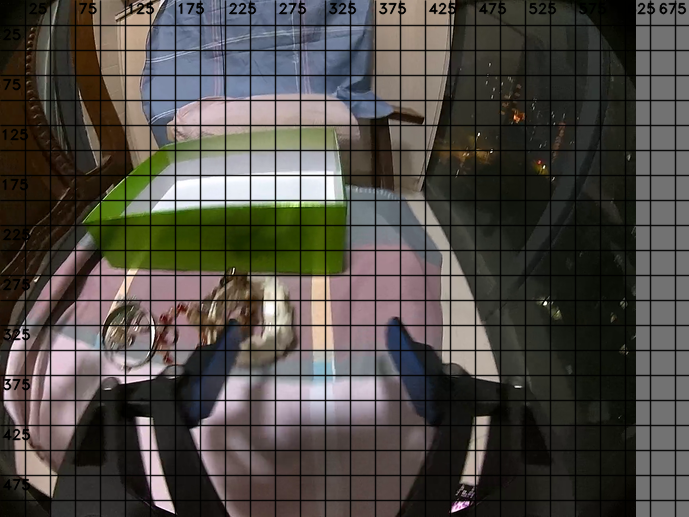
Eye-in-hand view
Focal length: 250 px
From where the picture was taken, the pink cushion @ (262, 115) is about 35.8 cm away.
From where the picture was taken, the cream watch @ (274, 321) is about 14.2 cm away.
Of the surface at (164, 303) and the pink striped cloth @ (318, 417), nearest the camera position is the pink striped cloth @ (318, 417).
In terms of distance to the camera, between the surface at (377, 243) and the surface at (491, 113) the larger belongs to the surface at (491, 113).
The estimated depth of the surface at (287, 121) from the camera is 33.3 cm.
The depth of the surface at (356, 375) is 14.9 cm.
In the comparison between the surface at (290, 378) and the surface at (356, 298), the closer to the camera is the surface at (290, 378).
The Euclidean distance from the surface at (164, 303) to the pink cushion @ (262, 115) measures 33.4 cm.
